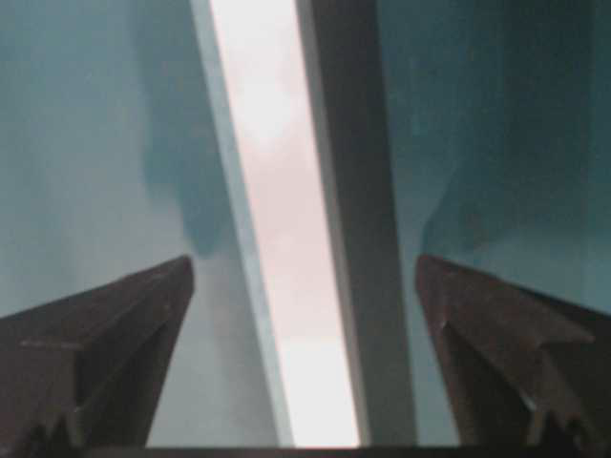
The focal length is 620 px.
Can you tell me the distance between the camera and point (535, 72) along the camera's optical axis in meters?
0.151

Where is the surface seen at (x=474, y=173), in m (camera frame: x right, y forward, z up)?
(0.045, 0.163, 0.017)

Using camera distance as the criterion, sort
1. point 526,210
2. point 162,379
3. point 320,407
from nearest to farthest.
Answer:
point 162,379 < point 526,210 < point 320,407

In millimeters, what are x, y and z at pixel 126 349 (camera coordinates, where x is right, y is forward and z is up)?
(-34, 120, -22)

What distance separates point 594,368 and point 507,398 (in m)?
0.042

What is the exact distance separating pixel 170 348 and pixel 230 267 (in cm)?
3.6

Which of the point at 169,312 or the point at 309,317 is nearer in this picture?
the point at 169,312

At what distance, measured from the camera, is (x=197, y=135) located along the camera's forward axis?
162 mm

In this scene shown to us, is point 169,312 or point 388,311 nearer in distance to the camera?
point 169,312

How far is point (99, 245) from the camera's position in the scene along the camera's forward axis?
0.176 m

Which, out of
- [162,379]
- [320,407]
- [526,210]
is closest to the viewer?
[162,379]

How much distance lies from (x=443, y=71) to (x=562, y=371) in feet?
0.295

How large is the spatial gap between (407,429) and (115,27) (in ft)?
0.477

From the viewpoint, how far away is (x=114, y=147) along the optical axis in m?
0.164

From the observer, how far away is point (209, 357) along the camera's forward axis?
0.190m

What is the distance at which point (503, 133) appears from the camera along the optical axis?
15.8cm

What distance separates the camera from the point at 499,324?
107mm

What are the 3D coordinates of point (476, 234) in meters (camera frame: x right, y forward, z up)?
(0.048, 0.170, 0.001)

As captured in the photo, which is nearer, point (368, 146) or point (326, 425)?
point (368, 146)

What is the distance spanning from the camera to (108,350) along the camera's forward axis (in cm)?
10.8

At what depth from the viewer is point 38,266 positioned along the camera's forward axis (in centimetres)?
17.9

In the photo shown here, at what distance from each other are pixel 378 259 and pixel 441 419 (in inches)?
2.34
